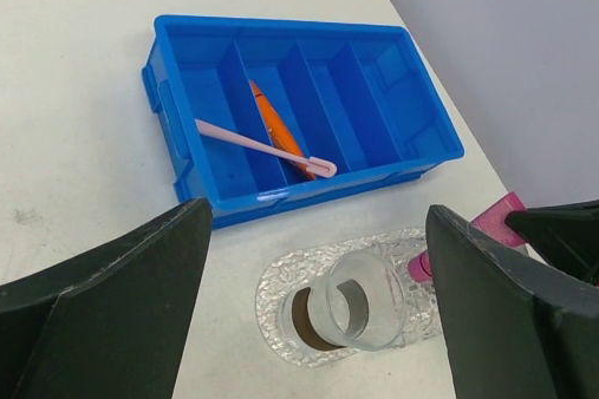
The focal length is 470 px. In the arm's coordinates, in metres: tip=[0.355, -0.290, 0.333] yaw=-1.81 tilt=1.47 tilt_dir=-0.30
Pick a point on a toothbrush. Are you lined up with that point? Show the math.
Toothbrush: at (319, 167)
Spot straight below the gripper: (123, 355)
Error right in the image ≈ 0.122 m
Error up in the image ≈ 0.171 m
Image right, in the arm's axes = (cos(yaw), sin(yaw)) = (cos(-1.81), sin(-1.81)) = (-0.237, -0.972)
Image up, in the arm's axes = (-sin(yaw), cos(yaw)) = (0.972, -0.237)
Move = error right × image right + error up × image up = 0.122 × (-0.237, -0.972) + 0.171 × (0.972, -0.237) = (0.137, -0.159) m
New position = tip + move = (0.355, -0.290) + (0.137, -0.159) = (0.492, -0.449) m
Length of the move = √(0.137² + (-0.159)²) = 0.210 m
Lined up (within 0.02 m)? 0.210 ≥ 0.02, so no
